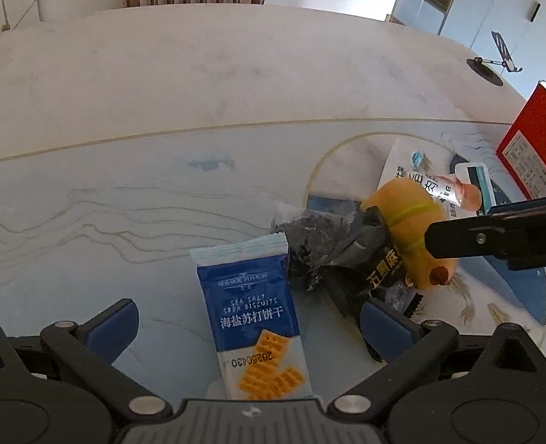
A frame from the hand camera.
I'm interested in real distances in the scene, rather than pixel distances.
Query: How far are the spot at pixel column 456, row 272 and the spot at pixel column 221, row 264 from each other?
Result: 18.0cm.
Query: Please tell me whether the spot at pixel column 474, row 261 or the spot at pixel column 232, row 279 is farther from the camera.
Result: The spot at pixel column 474, row 261.
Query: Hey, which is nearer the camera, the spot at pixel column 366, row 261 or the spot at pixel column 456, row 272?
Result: The spot at pixel column 366, row 261.
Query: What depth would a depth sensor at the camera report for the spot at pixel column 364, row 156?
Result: 29.5cm.
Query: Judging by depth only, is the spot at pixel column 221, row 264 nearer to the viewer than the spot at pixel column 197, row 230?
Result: Yes.
